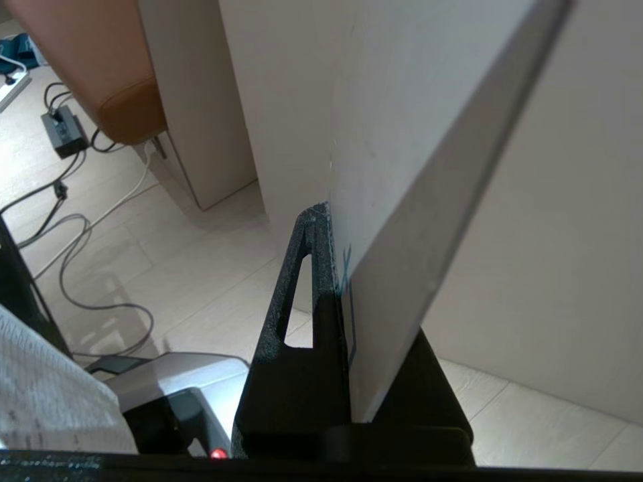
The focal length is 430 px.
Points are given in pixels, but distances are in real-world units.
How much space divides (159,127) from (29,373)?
0.829 meters

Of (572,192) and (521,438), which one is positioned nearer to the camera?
(572,192)

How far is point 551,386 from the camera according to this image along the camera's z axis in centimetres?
89.8

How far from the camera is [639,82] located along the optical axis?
37.0cm

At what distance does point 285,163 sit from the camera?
0.618 meters

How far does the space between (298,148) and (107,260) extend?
856 mm

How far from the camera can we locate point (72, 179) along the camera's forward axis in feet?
4.480

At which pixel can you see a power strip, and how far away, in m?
[10, 90], 1.626 m

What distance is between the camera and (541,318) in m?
0.707

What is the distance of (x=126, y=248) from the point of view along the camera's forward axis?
47.62 inches

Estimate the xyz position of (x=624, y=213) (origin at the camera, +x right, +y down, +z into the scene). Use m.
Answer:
(0.318, -0.029, 0.484)

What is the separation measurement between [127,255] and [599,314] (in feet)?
3.591

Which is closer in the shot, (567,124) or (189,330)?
(567,124)

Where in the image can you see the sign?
(394, 201)

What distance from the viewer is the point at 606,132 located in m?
0.416

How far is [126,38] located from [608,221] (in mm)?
1053

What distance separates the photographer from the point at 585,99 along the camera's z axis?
0.397 metres

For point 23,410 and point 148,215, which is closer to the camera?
point 23,410

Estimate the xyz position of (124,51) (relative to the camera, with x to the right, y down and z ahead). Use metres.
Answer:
(-0.467, -0.448, 0.991)
